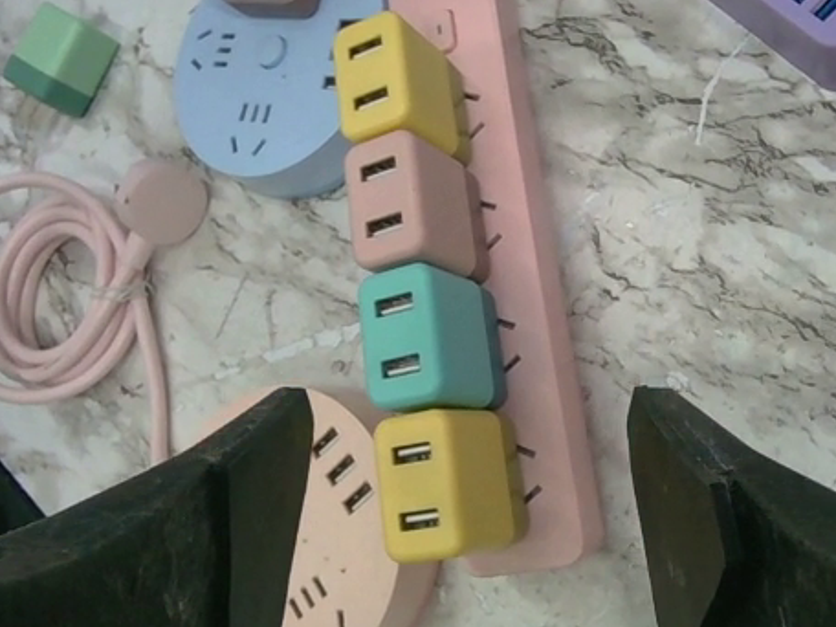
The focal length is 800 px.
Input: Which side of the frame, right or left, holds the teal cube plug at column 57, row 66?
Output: left
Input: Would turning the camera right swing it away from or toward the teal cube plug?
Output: away from
